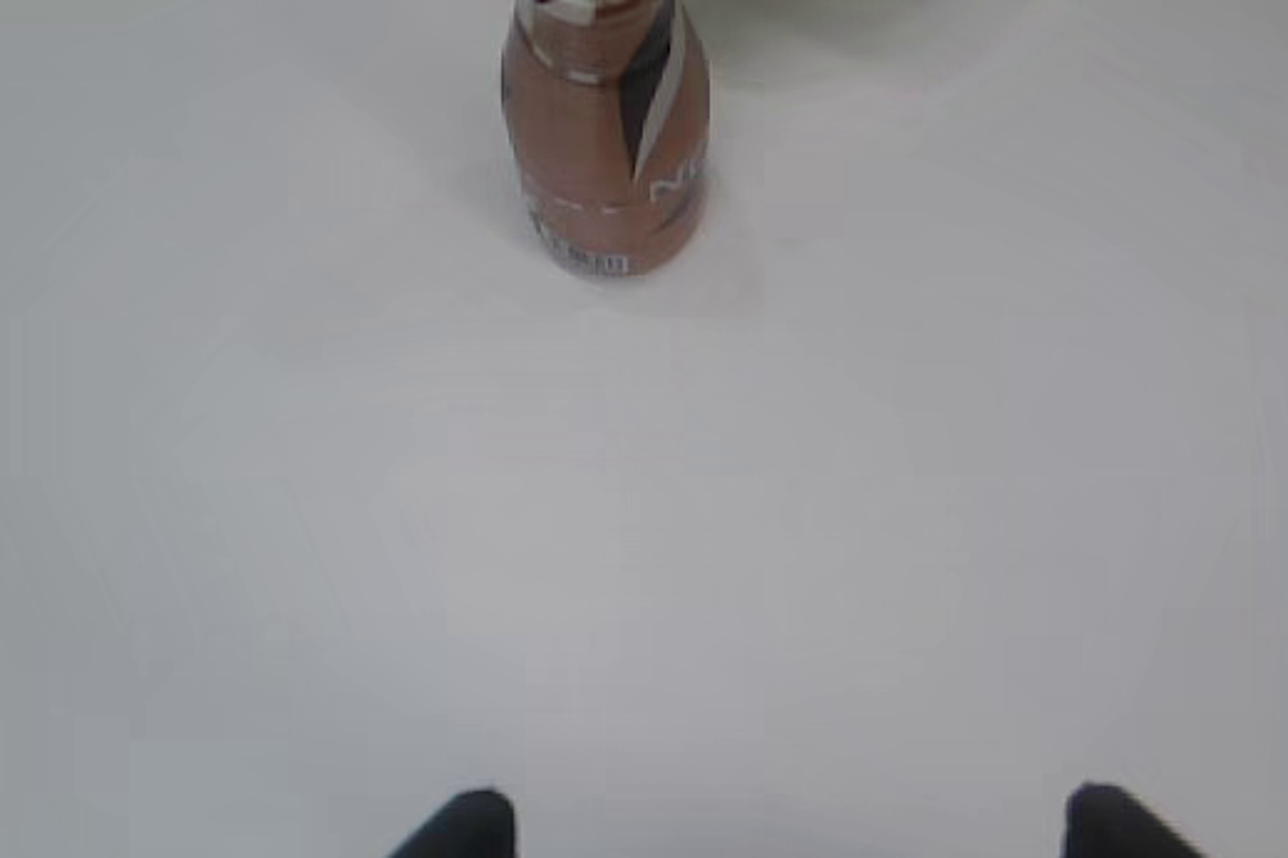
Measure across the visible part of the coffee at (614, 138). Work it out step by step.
True size ≈ 5.4 cm
Edge pixels: (509, 138), (708, 138)
Apparent size = 708 - 509 = 199 px
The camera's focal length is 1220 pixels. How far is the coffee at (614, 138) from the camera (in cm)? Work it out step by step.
Depth = focal length × true size / apparent size = 1220 × 5.4 / 199 = 33.1 cm
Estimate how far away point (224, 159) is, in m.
0.39
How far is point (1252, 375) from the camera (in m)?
0.41
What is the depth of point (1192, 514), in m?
0.40
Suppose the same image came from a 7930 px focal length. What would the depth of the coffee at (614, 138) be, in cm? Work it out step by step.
Depth = focal length × true size / apparent size = 7930 × 5.4 / 199 = 215.2 cm
